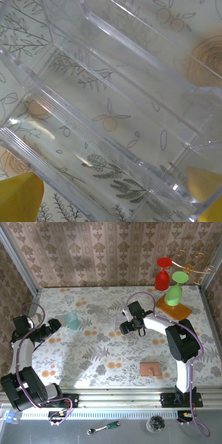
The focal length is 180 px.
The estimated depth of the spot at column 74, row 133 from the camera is 0.118 m.
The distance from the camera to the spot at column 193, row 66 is 0.111 m.
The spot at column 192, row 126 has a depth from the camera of 0.110 m.
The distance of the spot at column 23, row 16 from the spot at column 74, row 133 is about 0.087 m.
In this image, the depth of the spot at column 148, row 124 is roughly 0.113 m.
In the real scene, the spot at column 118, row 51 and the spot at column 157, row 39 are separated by 0.026 m, point to point.
